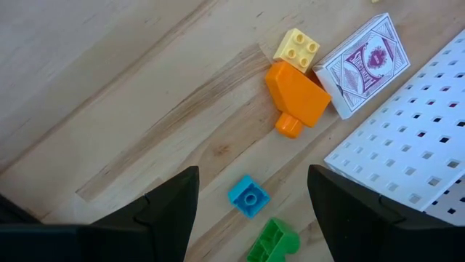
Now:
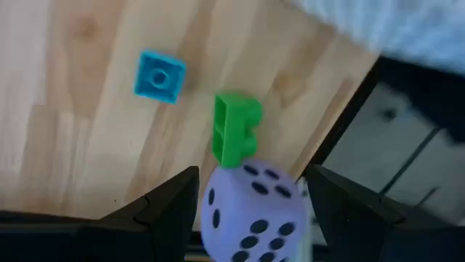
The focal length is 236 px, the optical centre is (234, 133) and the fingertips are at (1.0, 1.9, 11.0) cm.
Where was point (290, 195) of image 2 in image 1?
out of view
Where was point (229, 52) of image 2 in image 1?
[290, 195]
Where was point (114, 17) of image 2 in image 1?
[241, 149]
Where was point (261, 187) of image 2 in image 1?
out of view
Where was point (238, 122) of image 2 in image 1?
[284, 249]
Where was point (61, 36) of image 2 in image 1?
[205, 147]
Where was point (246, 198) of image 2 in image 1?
out of view
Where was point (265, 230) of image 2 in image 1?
out of view
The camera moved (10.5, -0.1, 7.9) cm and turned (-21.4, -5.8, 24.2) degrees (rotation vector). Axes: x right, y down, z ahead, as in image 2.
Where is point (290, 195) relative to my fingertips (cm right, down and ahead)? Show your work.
Same point in image 1: out of view, so can't triangulate
Depth: about 21.8 cm
Right of the camera = (x - centre x) * depth / focal length = (290 - 234) * 21.8 / 236 = 5.2 cm
Down from the camera = (y - centre y) * depth / focal length = (195 - 133) * 21.8 / 236 = 5.7 cm
From the fingertips = (right, down, depth) - fingertips = (5.2, 5.7, 21.8) - (1.0, 1.9, 11.0) = (4.2, 3.8, 10.8) cm
Would closing now pinch that exact spot? no
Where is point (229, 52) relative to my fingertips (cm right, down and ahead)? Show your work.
Same point in image 1: (290, 195)
Lens distortion: small
With the camera's turn undone = (290, 195) rotated by (21.4, 5.8, -24.2) degrees = (317, 74)
Parallax in x = 317 - 229 = 88 px
Pixels from centre = 317 - 234 = 83 px
Depth = (focal length * move right - pixels from centre * move ahead) / parallax = (236 * 10.5 - 83 * 7.9) / 88 = (2478 - 655.7) / 88 = 1822.3 / 88 = 20.7 cm
Right of the camera = (x - centre x) * depth / focal length = (229 - 234) * 20.7 / 236 = -0.4 cm
Down from the camera = (y - centre y) * depth / focal length = (52 - 133) * 20.7 / 236 = -7.1 cm
From the fingertips = (right, down, depth) - fingertips = (-0.4, -7.1, 20.7) - (1.0, 1.9, 11.0) = (-1.4, -9.0, 9.7) cm
Would closing now pinch that exact spot? no
